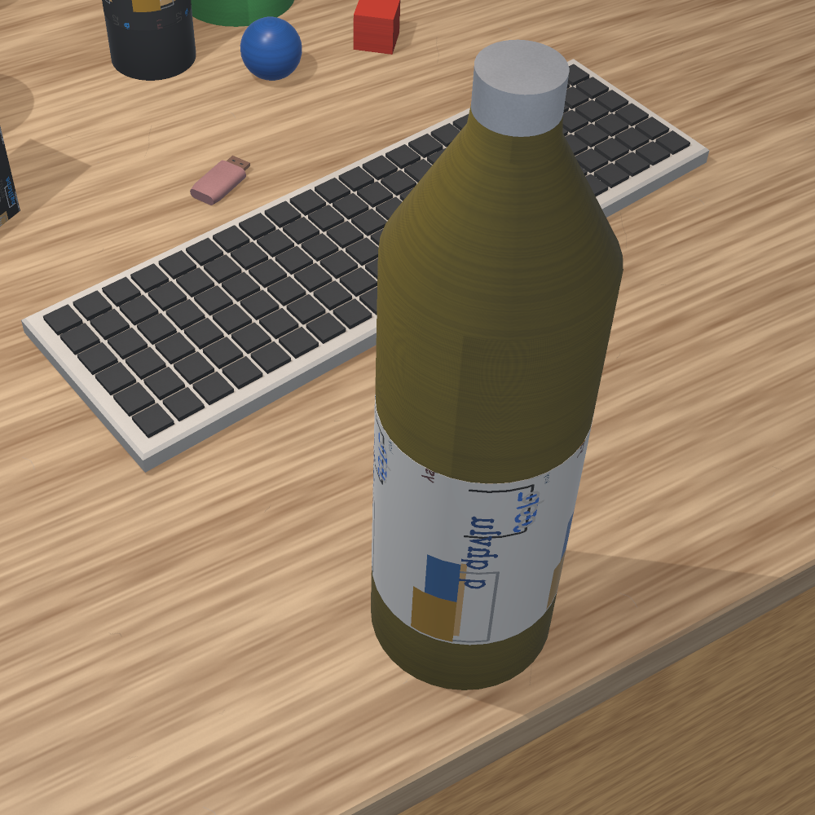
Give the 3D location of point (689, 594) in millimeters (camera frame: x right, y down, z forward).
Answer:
(140, 93, 665)

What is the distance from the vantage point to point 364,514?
69.2cm

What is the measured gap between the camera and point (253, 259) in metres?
0.793

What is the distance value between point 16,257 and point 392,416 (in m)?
0.391

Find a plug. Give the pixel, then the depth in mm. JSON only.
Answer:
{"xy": [220, 180], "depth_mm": 854}

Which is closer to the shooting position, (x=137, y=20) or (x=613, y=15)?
(x=137, y=20)

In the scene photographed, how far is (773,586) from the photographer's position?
67.2 cm

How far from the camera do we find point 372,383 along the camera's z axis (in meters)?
0.753

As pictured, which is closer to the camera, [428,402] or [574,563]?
[428,402]

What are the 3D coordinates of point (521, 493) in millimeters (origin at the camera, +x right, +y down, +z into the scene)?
(44, 33, 518)

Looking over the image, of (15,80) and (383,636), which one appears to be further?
(15,80)

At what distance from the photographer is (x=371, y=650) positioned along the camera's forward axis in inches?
25.12

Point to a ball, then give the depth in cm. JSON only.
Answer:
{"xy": [270, 48], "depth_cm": 90.9}

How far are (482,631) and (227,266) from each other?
0.994 feet

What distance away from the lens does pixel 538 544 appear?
1.809 ft

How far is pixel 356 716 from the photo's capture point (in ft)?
2.017

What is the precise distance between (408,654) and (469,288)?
0.231 m

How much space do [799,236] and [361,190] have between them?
0.278 meters

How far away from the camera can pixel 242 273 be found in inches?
30.89
